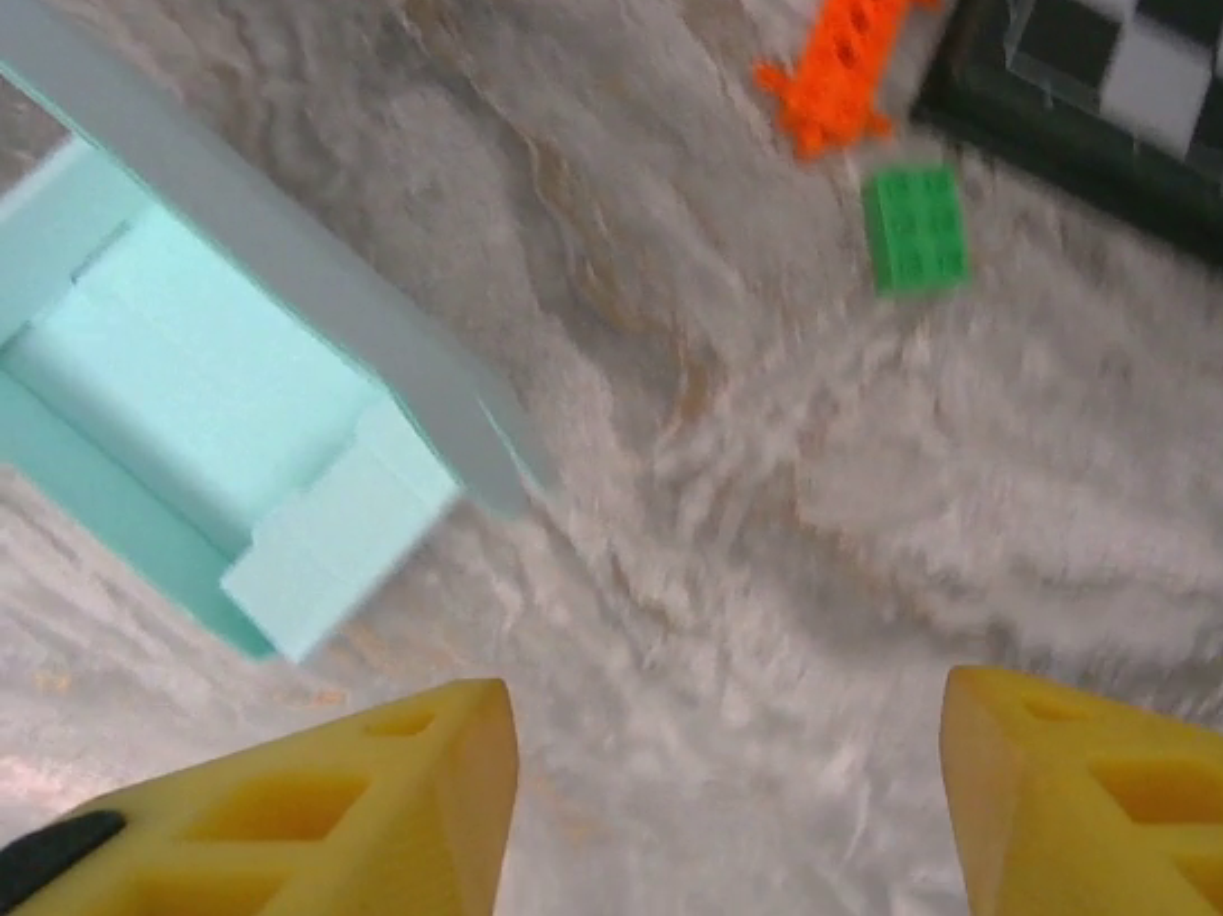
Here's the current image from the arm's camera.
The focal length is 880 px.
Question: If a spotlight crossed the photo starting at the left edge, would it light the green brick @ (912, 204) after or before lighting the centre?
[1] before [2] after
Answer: [2] after

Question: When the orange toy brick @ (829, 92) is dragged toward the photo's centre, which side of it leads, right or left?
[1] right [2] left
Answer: [2] left

